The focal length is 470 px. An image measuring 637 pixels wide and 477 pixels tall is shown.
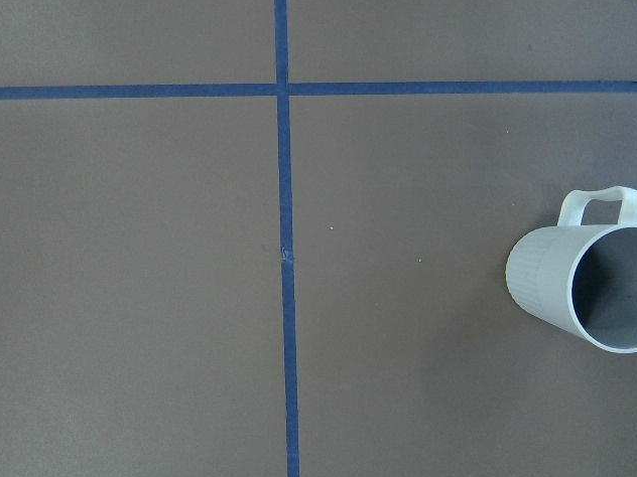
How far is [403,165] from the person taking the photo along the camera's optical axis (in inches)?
15.12

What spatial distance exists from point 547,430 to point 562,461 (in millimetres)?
31

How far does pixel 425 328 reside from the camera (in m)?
0.389

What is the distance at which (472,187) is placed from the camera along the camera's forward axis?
0.388 m

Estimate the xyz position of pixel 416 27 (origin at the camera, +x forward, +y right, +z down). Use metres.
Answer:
(0.381, 0.080, -0.172)

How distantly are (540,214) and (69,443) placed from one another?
16.90 inches

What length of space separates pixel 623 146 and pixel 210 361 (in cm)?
38.8

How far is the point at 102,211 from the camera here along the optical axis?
37.3 centimetres

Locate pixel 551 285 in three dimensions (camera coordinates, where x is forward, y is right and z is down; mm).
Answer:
(319, 159, 32)

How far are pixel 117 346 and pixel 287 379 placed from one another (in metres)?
0.140

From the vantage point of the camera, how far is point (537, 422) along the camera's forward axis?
0.396m

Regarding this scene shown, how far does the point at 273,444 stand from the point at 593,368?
0.277 meters

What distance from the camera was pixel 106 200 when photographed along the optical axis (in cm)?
37.2

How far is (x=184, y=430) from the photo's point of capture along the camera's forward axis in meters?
0.381

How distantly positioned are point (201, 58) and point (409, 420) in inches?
13.41

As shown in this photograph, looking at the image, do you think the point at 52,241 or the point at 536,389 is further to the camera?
the point at 536,389

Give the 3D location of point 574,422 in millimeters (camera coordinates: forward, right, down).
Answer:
(398, 218, 157)

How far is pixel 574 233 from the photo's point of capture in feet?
1.082

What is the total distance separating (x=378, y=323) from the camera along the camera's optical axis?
387 millimetres
